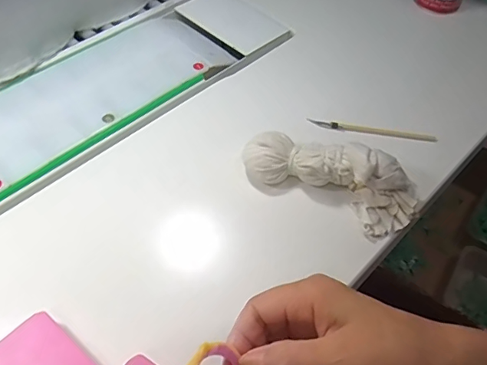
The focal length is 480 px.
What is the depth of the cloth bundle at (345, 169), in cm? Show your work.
Edges: (251, 139), (416, 215)
Actual span: about 16.0 cm
Span in pixels = sqrt((416 - 251)^2 + (215 - 139)^2) = 182 px
Distance from the camera = focal length * actual span / span in pixels = 480 * 16.0 / 182 = 42.2 cm
